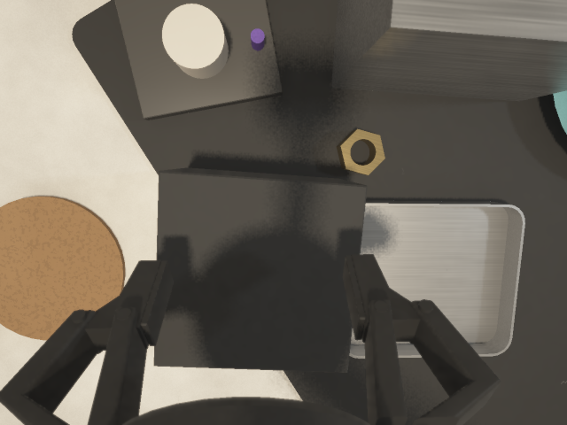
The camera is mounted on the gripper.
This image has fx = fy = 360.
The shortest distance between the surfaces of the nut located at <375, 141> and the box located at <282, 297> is 0.7 cm.
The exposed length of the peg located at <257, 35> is 1.4 cm.
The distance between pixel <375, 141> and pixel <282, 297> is 11.4 cm.
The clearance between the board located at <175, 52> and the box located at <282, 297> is 3.4 cm.
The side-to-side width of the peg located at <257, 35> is 0.8 cm.
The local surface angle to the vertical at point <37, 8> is 90 degrees.
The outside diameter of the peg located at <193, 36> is 3.3 cm.
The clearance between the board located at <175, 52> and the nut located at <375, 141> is 4.8 cm.
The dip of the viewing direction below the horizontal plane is 81 degrees.
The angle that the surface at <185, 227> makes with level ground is 0 degrees.
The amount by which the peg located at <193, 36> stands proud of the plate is 2.4 cm.
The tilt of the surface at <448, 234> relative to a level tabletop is 0 degrees.
